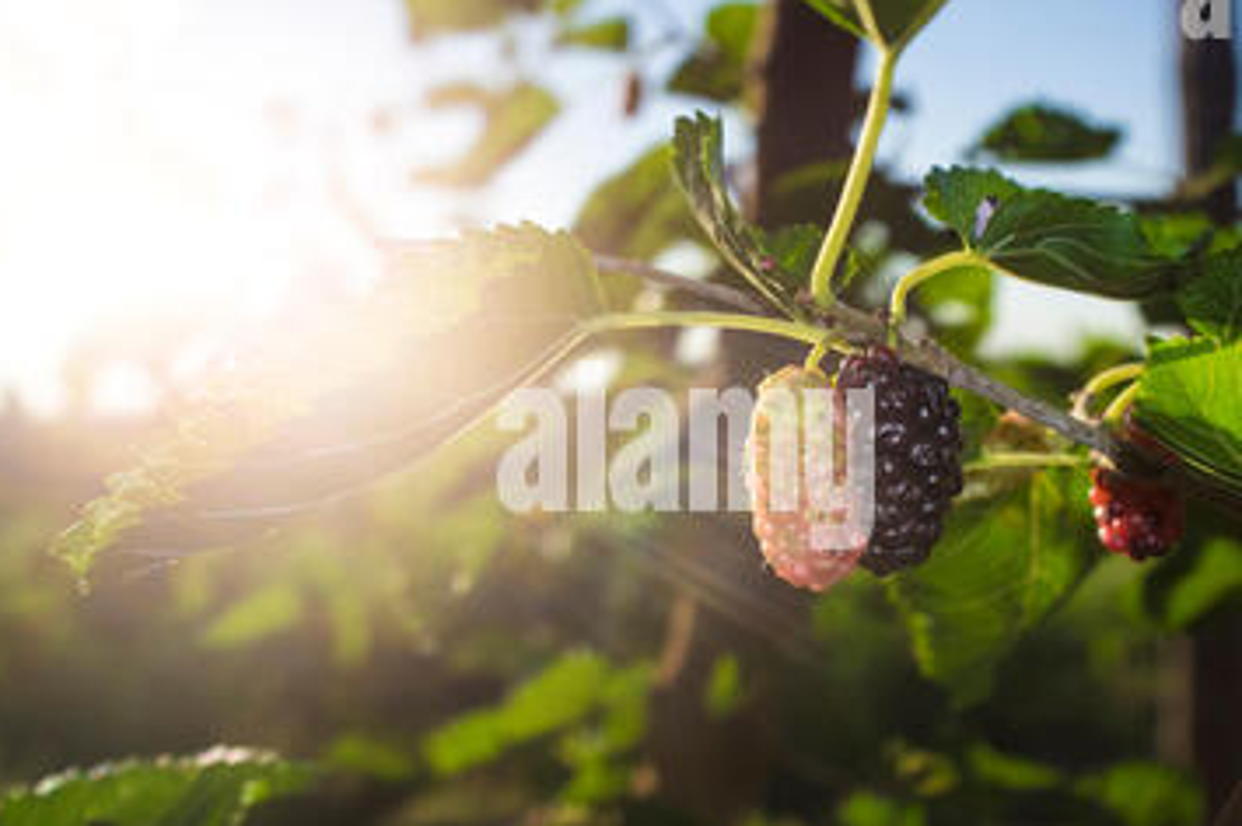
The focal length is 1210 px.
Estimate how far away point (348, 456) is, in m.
0.12
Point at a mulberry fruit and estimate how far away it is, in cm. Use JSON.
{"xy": [802, 481], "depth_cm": 12.8}
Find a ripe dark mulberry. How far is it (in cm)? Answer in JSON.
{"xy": [904, 456], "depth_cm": 12.6}
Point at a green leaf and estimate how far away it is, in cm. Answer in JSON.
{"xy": [355, 393], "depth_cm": 12.2}
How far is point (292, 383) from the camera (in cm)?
12.0
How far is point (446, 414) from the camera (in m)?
0.13
